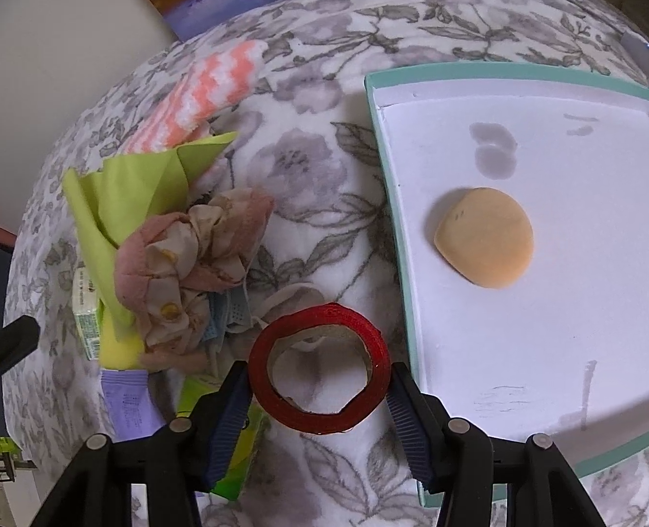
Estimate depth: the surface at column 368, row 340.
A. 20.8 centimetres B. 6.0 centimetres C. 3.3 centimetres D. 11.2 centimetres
D
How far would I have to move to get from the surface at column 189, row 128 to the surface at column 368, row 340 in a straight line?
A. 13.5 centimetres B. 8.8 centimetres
A
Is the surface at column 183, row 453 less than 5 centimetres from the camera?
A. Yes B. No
B
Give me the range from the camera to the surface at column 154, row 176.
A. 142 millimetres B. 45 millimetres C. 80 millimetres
A
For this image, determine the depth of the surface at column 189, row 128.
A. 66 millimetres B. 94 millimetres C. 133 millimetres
C
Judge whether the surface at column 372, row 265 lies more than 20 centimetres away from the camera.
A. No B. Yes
A
